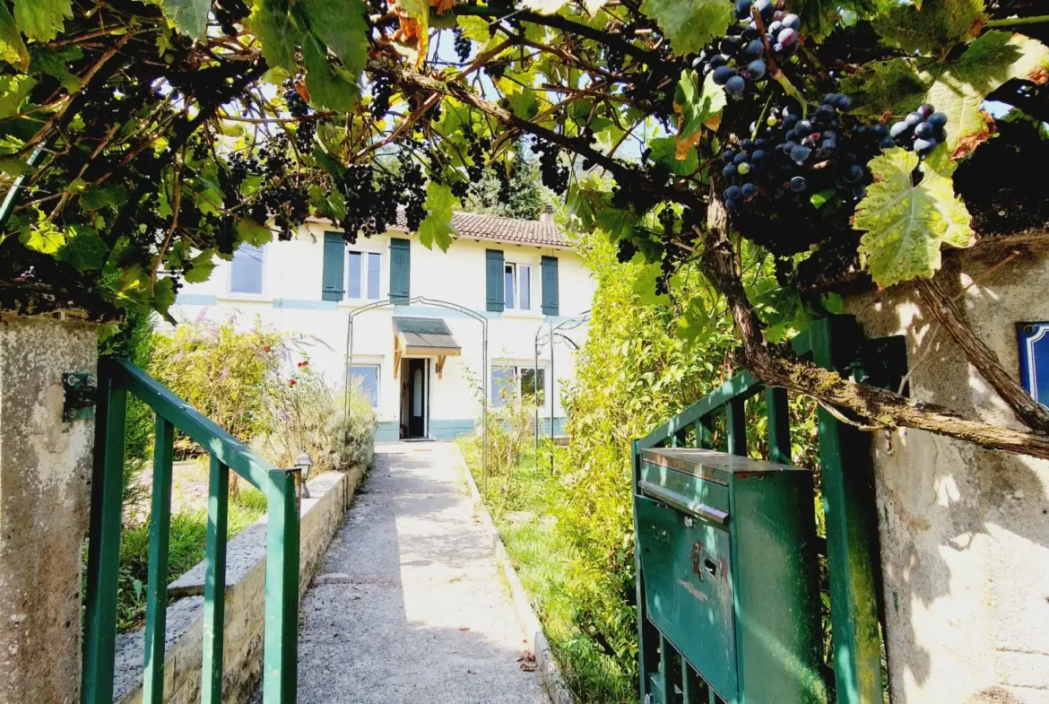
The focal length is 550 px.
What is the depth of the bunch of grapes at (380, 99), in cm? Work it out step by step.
Edge pixels: (386, 78), (376, 119)
Actual span: about 13.9 cm
Span in the image = sqrt((386 - 376)^2 + (119 - 78)^2) = 42 px
Depth = focal length * actual span / span in the image = 550 * 13.9 / 42 = 182.0 cm
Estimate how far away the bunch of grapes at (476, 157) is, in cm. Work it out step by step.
Edge pixels: (470, 124), (477, 183)
Actual span: about 23.6 cm
Span in the image = sqrt((477 - 470)^2 + (183 - 124)^2) = 59 px
Depth = focal length * actual span / span in the image = 550 * 23.6 / 59 = 220.0 cm
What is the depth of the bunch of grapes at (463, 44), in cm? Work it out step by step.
Edge pixels: (460, 30), (460, 63)
Actual span: about 11.3 cm
Span in the image = 63 - 30 = 33 px
Depth = focal length * actual span / span in the image = 550 * 11.3 / 33 = 188.3 cm
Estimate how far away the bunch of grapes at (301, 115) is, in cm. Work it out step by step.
Edge pixels: (294, 83), (309, 152)
Actual span: about 26.2 cm
Span in the image = sqrt((309 - 294)^2 + (152 - 83)^2) = 71 px
Depth = focal length * actual span / span in the image = 550 * 26.2 / 71 = 203.0 cm
